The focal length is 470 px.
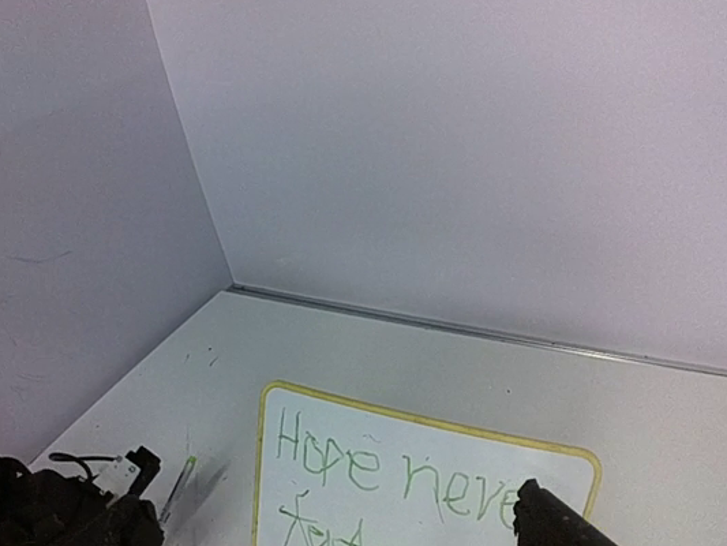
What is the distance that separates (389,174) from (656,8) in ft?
1.48

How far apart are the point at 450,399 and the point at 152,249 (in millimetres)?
612

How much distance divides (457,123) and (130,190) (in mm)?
585

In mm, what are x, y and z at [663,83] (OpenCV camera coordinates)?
(359, -225, 452)

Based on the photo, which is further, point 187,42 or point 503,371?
point 187,42

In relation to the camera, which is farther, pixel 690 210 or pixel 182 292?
pixel 182 292

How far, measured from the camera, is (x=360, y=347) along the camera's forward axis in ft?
2.49

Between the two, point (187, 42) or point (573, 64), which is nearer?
point (573, 64)

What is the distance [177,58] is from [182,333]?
0.54m

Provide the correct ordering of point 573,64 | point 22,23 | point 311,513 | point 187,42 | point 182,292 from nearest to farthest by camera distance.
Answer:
point 311,513 < point 573,64 < point 22,23 < point 187,42 < point 182,292

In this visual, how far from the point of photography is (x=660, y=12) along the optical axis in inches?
16.16

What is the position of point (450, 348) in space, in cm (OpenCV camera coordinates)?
(13.6, 11.7, 71.7)

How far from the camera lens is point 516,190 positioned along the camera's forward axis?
24.57 inches

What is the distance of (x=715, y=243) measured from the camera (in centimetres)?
50.8

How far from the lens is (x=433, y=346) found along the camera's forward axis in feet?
2.40

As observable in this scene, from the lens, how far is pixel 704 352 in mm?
582

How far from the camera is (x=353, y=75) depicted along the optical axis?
0.65m

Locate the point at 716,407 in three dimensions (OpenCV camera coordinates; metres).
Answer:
(0.488, 0.177, 0.503)

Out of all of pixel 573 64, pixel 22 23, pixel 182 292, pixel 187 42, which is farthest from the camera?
pixel 182 292

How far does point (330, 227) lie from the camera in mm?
823

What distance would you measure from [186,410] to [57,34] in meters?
0.66

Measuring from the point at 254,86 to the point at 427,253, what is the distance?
402 mm

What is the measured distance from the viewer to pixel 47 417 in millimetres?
653
